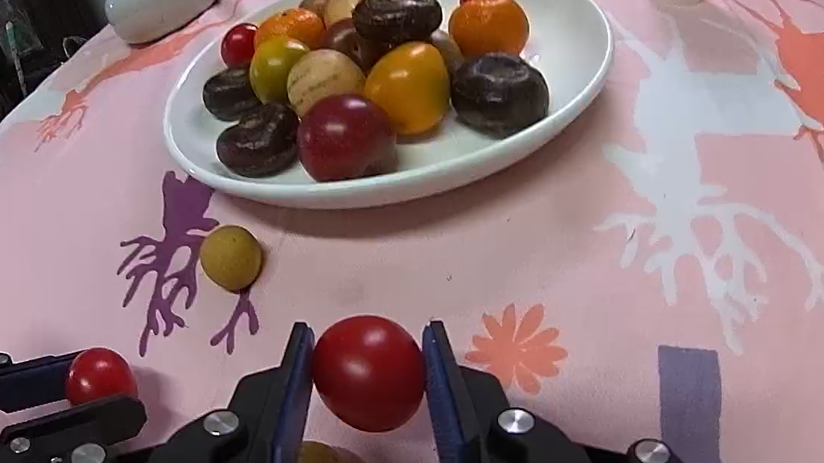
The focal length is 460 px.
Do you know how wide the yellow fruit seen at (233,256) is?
3cm
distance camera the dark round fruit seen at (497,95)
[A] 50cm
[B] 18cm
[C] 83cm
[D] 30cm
B
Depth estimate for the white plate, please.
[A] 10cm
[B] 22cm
B
